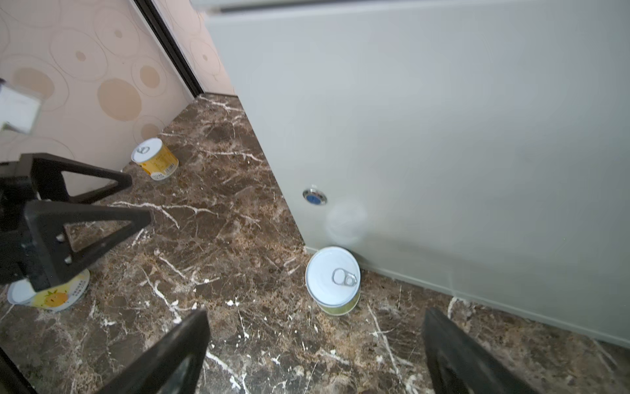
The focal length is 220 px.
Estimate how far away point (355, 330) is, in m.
0.313
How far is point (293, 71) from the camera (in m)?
0.130
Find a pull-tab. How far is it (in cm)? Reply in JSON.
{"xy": [344, 278], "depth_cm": 29.6}
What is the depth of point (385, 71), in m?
0.112
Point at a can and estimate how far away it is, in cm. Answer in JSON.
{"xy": [152, 155], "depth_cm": 51.6}
